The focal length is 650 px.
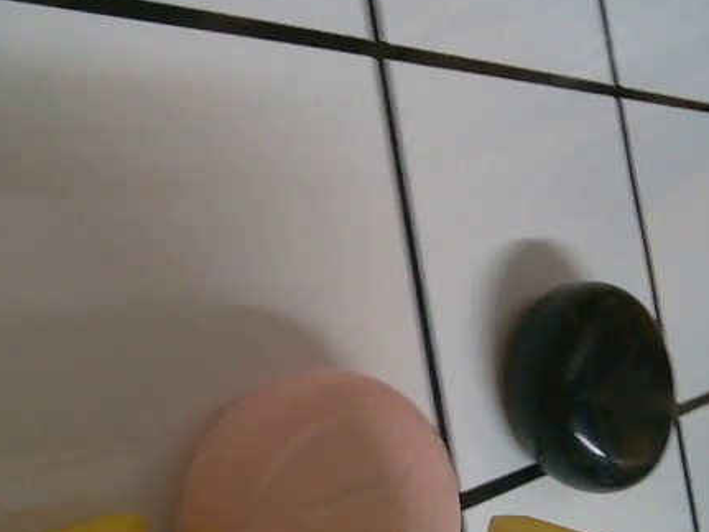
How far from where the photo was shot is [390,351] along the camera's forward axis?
134 millimetres

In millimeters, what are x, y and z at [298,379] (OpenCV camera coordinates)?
(-9, 18, 104)

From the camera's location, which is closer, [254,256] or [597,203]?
[254,256]

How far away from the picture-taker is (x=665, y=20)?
242mm

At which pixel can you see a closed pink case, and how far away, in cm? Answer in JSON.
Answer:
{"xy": [319, 527], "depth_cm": 9.5}

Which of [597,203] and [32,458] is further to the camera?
[597,203]

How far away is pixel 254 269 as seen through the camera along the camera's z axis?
0.385 feet

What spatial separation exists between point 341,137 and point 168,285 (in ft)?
0.165

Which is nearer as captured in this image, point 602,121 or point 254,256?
point 254,256

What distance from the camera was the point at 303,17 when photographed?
5.31 inches

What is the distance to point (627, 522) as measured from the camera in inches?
6.96

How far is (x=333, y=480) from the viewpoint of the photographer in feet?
0.320

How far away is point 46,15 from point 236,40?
34 mm

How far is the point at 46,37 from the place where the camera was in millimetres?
101

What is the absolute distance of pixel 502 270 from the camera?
0.161 meters

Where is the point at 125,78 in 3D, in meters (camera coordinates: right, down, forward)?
(-0.038, -0.031, 0.108)

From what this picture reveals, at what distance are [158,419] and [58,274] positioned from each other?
27 mm

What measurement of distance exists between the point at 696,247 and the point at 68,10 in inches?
8.16

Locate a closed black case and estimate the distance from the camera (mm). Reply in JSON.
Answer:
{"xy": [594, 387], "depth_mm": 144}
